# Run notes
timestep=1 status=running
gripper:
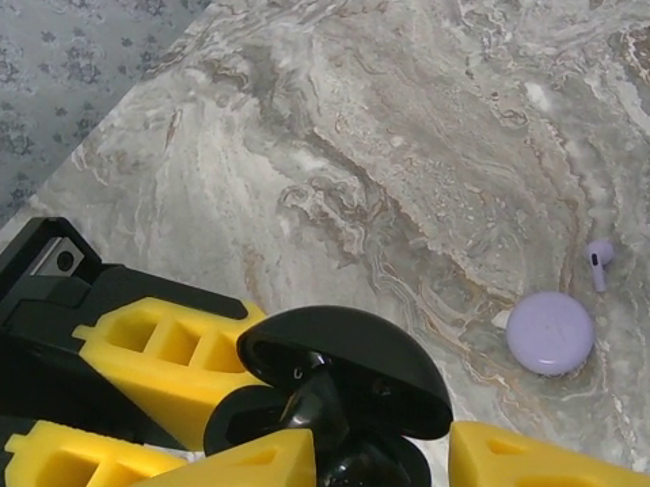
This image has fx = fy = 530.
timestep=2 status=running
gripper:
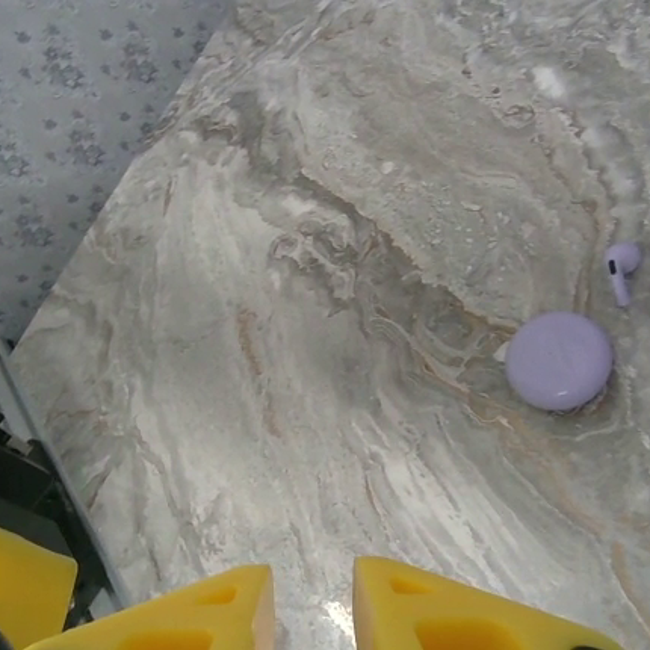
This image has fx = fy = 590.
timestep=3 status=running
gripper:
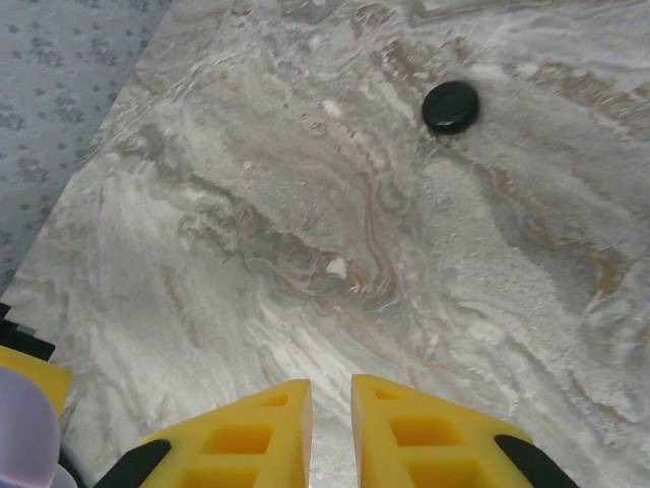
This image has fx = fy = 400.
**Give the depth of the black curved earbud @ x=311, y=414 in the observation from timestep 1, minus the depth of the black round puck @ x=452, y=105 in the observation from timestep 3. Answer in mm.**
-234 millimetres.

